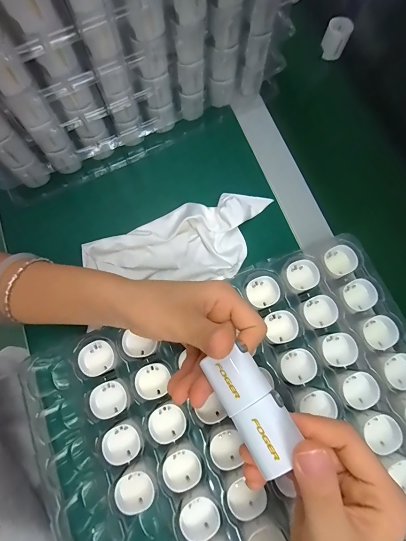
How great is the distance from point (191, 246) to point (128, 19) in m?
0.20

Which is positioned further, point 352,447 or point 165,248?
point 165,248

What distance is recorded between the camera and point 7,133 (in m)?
0.27

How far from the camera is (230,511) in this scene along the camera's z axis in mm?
233

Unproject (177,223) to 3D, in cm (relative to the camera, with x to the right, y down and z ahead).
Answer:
(-2.7, -4.9, 31.5)

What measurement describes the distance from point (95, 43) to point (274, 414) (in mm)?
293

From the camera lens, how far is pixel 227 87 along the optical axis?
0.34 m

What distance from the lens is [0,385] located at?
1.280 ft

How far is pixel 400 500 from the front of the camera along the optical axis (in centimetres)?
15.9

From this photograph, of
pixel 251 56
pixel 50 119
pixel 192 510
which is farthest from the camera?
pixel 251 56

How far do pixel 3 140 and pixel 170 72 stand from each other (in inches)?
6.74

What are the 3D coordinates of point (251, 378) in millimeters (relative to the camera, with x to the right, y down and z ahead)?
(28, 63, 174)

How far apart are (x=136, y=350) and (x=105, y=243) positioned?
0.385 feet

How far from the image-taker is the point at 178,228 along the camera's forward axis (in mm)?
314

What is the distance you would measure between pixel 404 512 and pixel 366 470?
2.4 cm

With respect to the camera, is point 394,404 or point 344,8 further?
point 344,8

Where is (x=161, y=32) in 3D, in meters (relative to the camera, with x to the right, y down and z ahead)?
(-0.036, -0.205, 0.257)

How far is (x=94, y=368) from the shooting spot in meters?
0.27

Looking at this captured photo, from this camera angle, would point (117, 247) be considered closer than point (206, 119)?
Yes

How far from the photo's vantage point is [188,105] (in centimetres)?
33.8

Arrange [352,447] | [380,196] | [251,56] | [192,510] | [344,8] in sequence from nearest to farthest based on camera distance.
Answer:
[352,447]
[192,510]
[251,56]
[380,196]
[344,8]

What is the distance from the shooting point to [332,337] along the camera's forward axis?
27.3 centimetres

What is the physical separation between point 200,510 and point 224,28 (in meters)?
0.42
